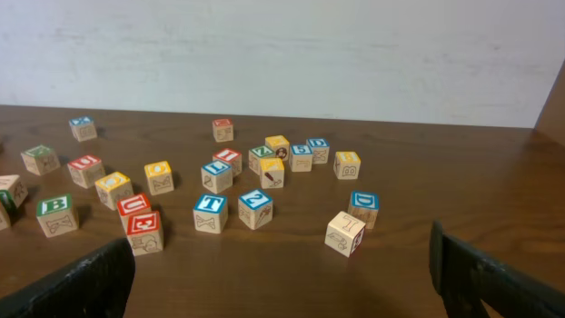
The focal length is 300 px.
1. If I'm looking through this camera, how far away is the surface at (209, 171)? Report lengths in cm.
I'd estimate 38.1 cm.
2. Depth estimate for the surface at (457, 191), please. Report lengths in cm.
The surface at (457, 191) sits about 43.1 cm away.
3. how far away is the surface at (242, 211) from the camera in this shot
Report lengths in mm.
Its depth is about 341 mm.
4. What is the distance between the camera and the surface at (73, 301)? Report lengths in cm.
I'd estimate 6.5 cm.
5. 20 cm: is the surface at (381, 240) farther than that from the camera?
yes
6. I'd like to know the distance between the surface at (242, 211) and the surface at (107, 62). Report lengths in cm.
About 44.4 cm apart.
